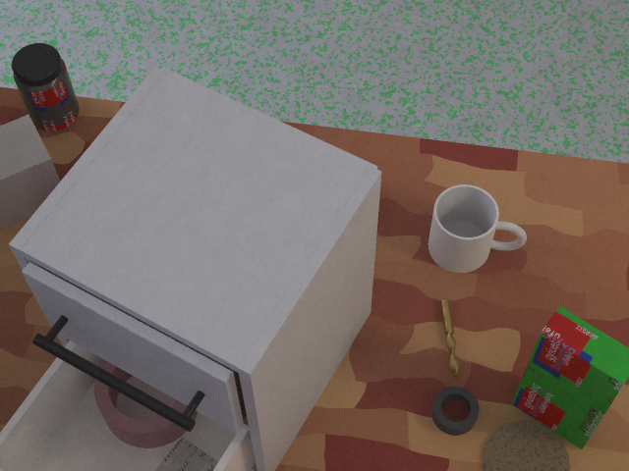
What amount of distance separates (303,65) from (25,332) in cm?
145.1

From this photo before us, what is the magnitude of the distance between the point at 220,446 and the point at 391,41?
5.335 ft

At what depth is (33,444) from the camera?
1.08 metres

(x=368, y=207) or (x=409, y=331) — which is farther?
(x=409, y=331)

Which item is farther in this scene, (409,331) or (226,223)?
(409,331)

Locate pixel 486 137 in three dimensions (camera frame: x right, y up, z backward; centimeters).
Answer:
(39.3, 22.4, -240.7)

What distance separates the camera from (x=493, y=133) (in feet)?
7.91

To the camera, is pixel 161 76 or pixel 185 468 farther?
pixel 185 468

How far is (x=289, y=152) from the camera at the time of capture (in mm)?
966

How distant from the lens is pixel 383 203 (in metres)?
1.28

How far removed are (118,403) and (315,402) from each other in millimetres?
215

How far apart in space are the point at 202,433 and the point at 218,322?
0.28 meters

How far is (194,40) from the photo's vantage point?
8.407 feet

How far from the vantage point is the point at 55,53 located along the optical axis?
4.161 feet

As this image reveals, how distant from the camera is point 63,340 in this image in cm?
108.5

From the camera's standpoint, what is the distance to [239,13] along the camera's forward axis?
2.60 m

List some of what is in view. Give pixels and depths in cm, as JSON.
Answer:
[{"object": "mug", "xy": [468, 221], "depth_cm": 126.1}]

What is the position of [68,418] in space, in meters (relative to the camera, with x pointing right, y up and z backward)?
(-0.265, -0.197, -1.131)
